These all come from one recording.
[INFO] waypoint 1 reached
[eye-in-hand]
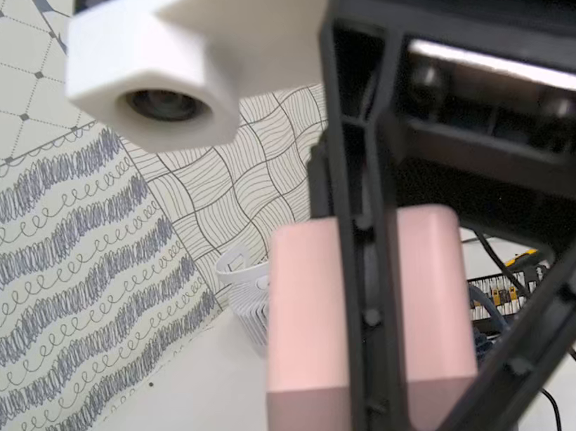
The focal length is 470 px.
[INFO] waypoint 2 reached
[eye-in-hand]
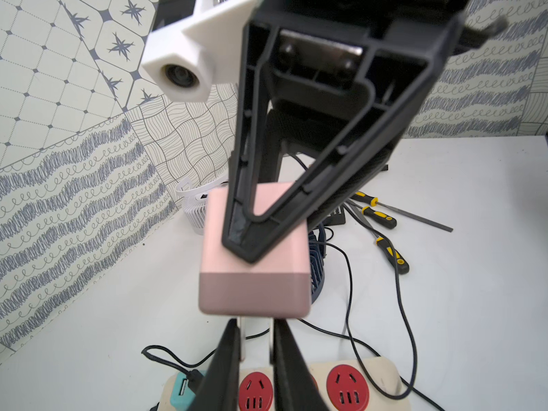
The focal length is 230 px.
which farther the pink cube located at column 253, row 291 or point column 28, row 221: point column 28, row 221
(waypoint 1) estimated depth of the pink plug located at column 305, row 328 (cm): 9.5
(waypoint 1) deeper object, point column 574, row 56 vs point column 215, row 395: point column 215, row 395
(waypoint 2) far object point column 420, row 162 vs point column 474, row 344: point column 420, row 162
